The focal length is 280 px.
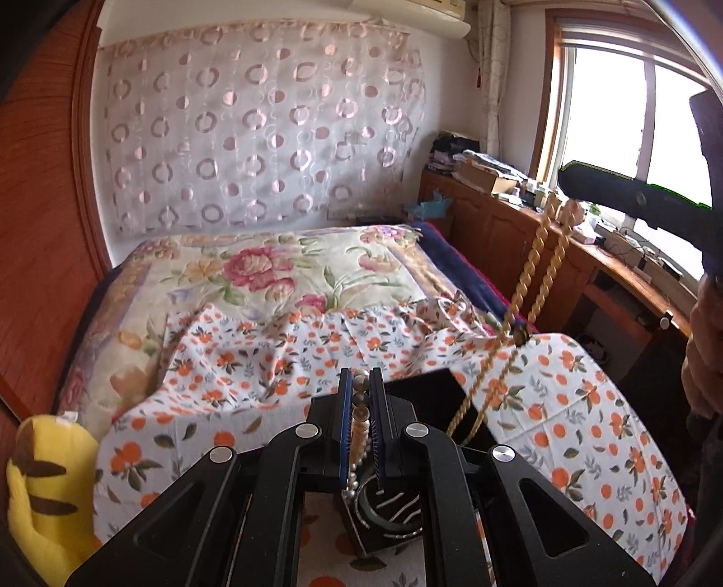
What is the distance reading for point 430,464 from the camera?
63mm

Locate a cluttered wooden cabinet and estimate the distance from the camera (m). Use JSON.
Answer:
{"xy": [497, 217], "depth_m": 1.461}

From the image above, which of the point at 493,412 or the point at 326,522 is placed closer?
the point at 326,522

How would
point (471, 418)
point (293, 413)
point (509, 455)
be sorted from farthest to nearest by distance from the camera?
1. point (293, 413)
2. point (471, 418)
3. point (509, 455)

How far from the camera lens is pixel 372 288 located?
929 millimetres

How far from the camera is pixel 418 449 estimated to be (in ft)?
0.234

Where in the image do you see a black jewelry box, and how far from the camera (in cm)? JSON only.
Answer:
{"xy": [385, 519], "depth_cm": 17.0}

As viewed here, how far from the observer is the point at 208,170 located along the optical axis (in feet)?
4.798

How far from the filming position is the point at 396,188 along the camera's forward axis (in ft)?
6.599

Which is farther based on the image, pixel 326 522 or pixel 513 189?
pixel 513 189

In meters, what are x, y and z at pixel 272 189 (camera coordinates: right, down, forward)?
(-0.611, -0.812, 1.724)

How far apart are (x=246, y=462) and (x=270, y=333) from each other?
63.9cm

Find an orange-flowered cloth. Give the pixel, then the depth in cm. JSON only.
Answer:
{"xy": [564, 406], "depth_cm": 27.2}

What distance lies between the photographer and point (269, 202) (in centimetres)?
177.2

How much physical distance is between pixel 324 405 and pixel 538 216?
164.8cm

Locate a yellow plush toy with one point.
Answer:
(50,487)

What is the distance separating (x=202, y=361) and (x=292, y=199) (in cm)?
155.7

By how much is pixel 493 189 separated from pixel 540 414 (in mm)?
1572

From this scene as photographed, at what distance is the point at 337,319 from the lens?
0.787m

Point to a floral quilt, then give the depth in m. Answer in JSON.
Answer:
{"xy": [253, 270], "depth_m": 0.945}

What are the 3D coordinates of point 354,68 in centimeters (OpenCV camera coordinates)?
(-4.5, -160.0, 135.2)

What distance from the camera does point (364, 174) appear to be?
187.1 cm
